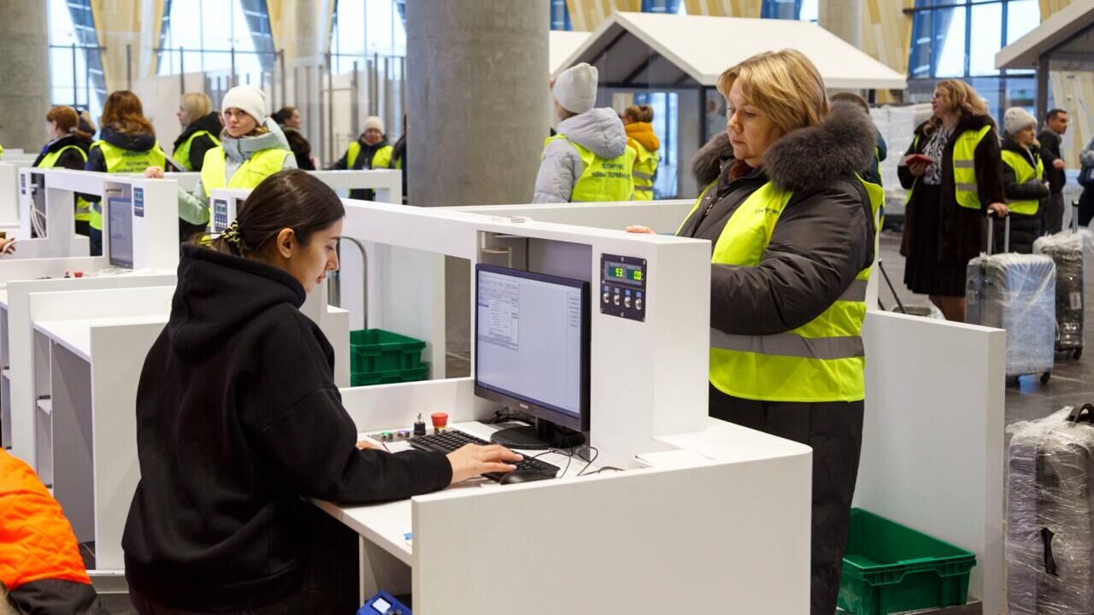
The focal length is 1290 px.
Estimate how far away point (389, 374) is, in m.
5.20
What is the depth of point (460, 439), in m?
2.74
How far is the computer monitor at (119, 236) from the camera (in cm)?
536.7
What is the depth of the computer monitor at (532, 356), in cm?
270.5
